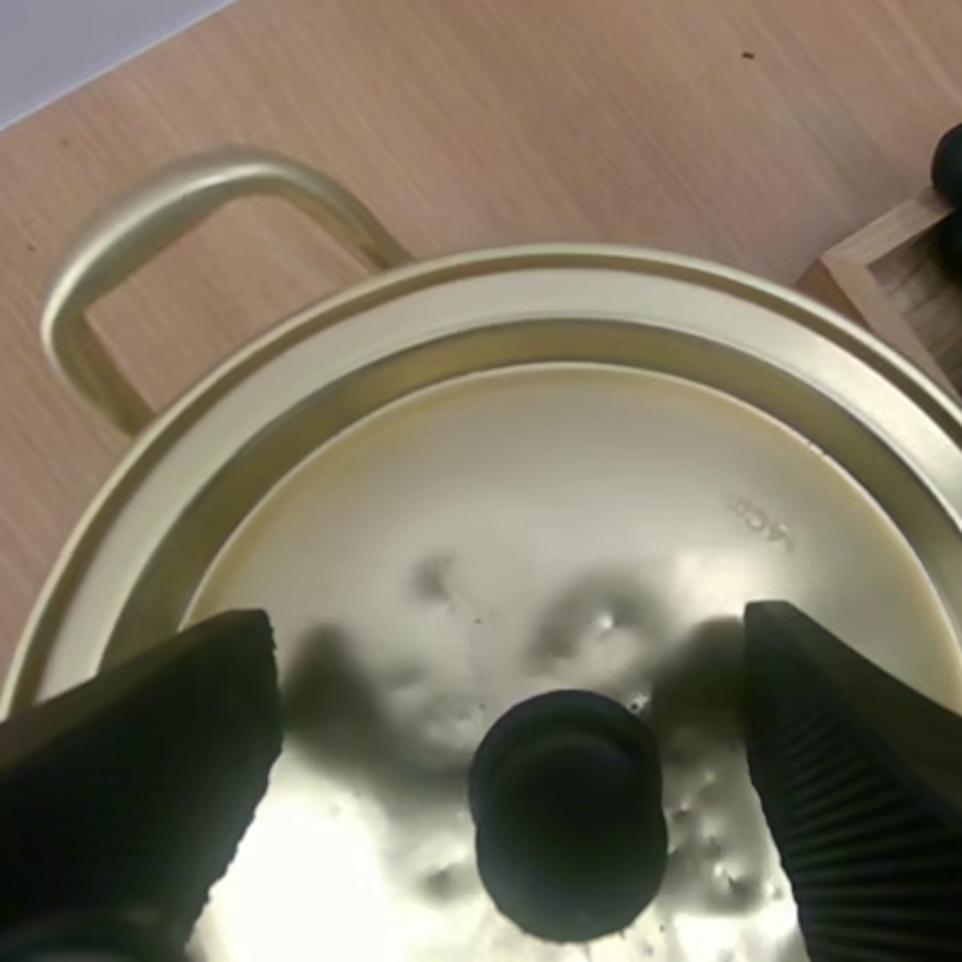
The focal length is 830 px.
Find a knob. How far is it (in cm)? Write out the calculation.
Pixel: (565, 810)
Edges: (474, 826), (662, 806)
Apparent size = √((662 - 474)² + (826 - 806)²) = 189 px
True size ≈ 2.3 cm
Depth = focal length × true size / apparent size = 830 × 2.3 / 189 = 10.1 cm
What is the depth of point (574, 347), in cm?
13.7
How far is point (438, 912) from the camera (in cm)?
12.0
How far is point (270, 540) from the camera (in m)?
0.13
